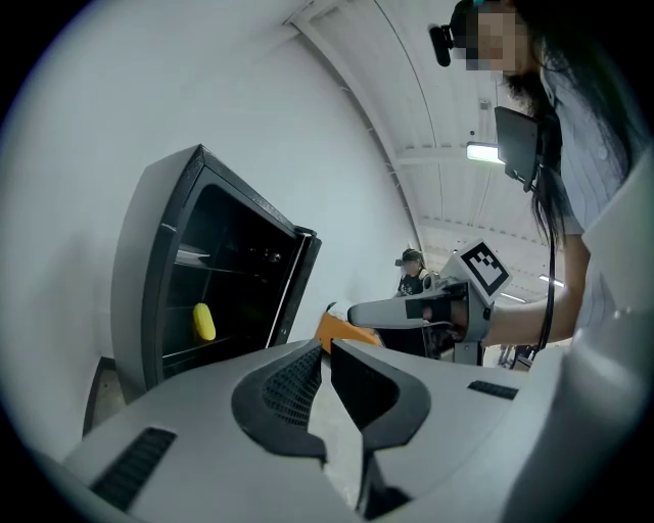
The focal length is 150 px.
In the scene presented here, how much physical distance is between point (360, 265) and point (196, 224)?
1.826m

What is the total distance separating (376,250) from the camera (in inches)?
89.04

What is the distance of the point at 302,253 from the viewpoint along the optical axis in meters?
0.471

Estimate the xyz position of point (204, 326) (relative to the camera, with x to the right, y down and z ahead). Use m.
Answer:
(-0.341, 0.182, 0.346)

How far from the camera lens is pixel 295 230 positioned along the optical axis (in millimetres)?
447

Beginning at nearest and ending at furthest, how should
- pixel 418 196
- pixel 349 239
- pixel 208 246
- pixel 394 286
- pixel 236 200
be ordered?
pixel 236 200 → pixel 208 246 → pixel 349 239 → pixel 418 196 → pixel 394 286

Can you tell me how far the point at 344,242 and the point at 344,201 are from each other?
43.7 centimetres

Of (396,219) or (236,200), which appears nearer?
(236,200)

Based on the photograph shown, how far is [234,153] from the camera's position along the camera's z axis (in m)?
0.739

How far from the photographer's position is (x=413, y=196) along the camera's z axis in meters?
2.547

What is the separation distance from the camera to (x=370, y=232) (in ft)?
6.579

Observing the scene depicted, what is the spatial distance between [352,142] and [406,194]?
4.696 feet

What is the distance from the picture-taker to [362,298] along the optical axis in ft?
7.515

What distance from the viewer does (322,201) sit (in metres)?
1.317

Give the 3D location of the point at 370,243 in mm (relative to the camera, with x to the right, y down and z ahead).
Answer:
(595, -246, 2078)

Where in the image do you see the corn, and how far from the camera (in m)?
[205,321], 0.361 m

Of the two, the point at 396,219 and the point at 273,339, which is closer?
the point at 273,339

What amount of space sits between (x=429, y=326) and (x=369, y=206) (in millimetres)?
1931
